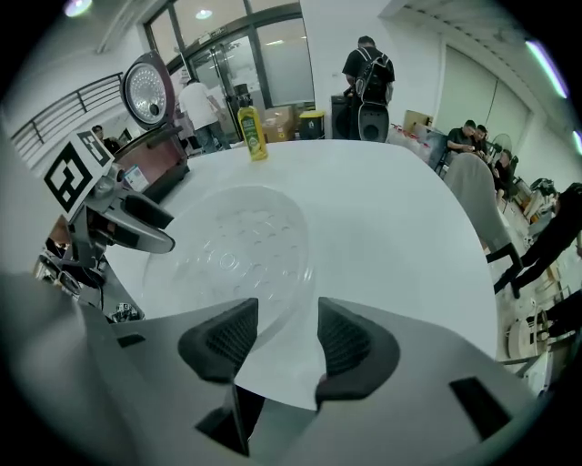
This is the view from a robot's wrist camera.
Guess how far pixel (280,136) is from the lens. It's roughly 80.6 in from the lens.
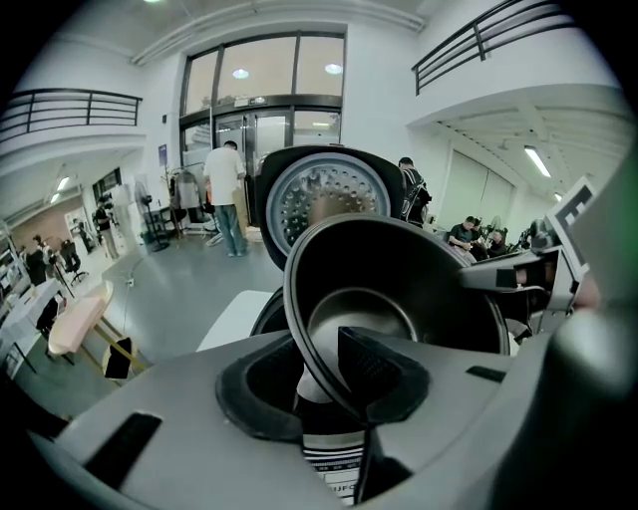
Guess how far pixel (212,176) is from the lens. It's roughly 61.5 in from the lens.
